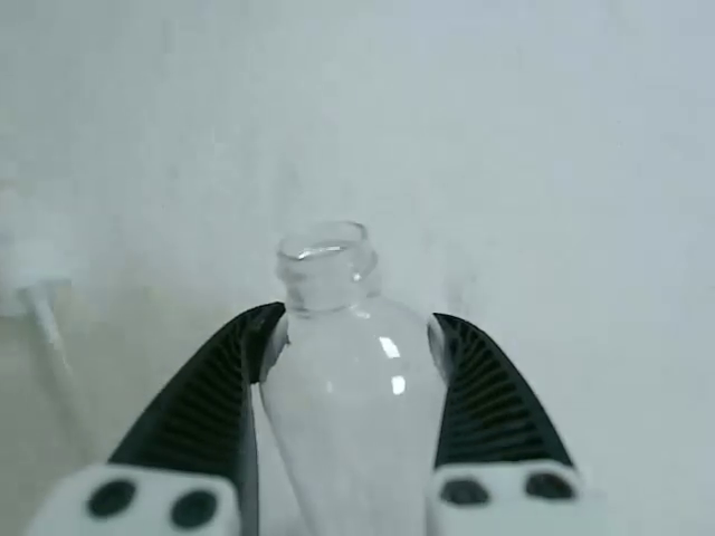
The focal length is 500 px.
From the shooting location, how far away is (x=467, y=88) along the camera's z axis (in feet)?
0.959

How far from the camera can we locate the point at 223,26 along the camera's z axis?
0.842 ft

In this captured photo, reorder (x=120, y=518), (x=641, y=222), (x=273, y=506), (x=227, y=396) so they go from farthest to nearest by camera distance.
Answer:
1. (x=641, y=222)
2. (x=273, y=506)
3. (x=227, y=396)
4. (x=120, y=518)

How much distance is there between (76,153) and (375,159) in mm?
133

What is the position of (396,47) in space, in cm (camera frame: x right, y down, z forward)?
(1.6, -12.6, 28.8)

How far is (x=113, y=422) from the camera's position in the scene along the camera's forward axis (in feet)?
0.591

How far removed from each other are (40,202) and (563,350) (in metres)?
0.234

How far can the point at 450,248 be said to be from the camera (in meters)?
0.245

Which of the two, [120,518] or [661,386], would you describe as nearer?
[120,518]

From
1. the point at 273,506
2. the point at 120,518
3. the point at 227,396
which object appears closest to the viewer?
the point at 120,518

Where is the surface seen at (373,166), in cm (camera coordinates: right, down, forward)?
(0.3, -5.1, 25.1)

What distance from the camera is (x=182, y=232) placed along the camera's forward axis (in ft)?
0.691

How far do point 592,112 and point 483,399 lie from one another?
274 millimetres

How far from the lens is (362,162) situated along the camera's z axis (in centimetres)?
25.0

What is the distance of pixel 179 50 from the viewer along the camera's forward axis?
0.801 feet

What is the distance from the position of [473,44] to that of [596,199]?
0.392 feet

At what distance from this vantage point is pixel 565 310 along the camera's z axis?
0.248 meters

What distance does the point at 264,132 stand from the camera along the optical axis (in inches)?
9.48

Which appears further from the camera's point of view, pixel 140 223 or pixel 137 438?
pixel 140 223

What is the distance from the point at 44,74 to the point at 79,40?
2.4 cm

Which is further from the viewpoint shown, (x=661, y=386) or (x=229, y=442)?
(x=661, y=386)

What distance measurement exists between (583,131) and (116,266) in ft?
0.872

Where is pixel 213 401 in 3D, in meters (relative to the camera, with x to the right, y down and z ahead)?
(-0.030, 0.026, 0.099)
